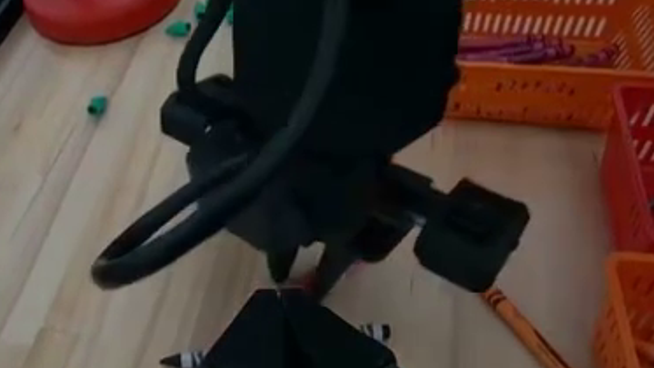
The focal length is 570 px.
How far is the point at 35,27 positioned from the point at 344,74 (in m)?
0.433

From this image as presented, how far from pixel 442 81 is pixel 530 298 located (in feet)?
0.681

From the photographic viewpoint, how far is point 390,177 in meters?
0.260

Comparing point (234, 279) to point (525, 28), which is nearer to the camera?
point (234, 279)

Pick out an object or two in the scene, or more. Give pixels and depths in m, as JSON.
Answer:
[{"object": "orange crayon", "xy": [540, 351], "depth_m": 0.306}]

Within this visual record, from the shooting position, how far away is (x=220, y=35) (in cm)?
47.7

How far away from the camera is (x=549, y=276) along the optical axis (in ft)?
1.113

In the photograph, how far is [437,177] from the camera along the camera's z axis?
383 mm

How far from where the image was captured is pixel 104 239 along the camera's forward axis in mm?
351

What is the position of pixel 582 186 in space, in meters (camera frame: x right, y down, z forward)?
(0.156, 0.003, 0.379)

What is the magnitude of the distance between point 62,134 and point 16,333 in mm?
163

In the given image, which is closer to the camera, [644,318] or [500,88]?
[644,318]

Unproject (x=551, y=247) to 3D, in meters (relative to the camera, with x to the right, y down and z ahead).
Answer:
(0.128, 0.038, 0.351)

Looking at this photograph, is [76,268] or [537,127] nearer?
[76,268]

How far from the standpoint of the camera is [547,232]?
358 millimetres

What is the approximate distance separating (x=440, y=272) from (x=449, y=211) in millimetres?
25

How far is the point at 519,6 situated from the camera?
17.66 inches

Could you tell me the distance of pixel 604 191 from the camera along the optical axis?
374mm
